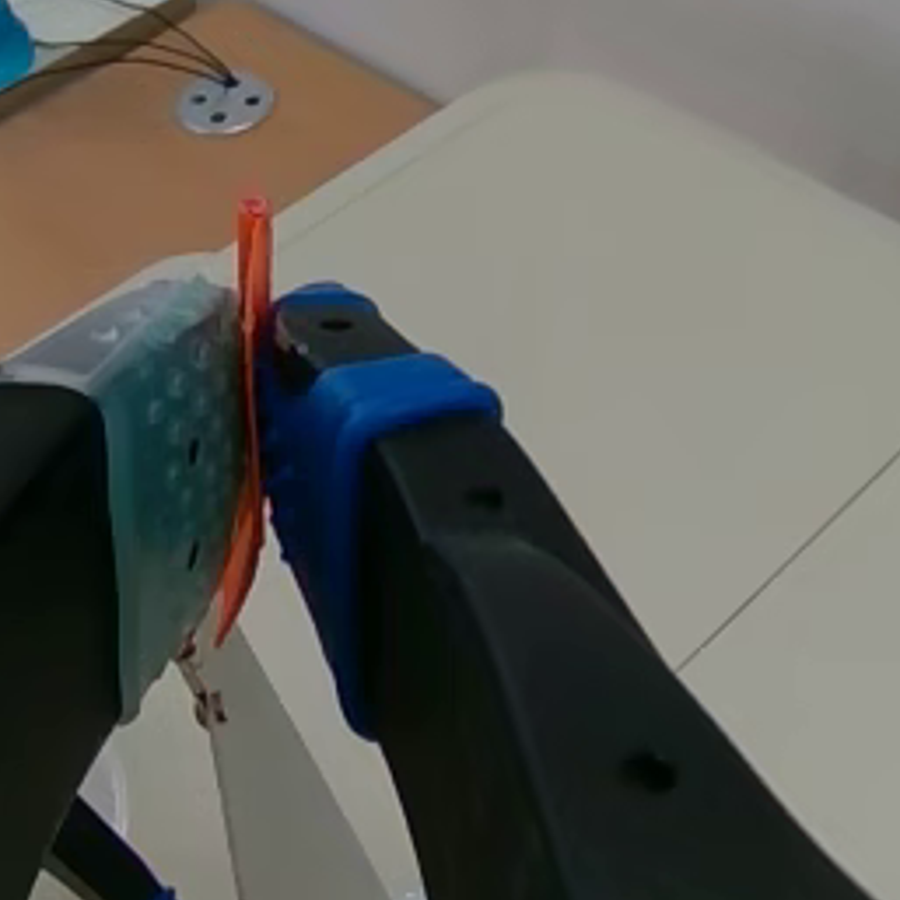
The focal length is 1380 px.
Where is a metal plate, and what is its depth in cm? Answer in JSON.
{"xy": [211, 110], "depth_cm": 104.6}
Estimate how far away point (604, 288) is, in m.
0.566
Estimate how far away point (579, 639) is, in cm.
7.5
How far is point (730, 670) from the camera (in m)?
0.442
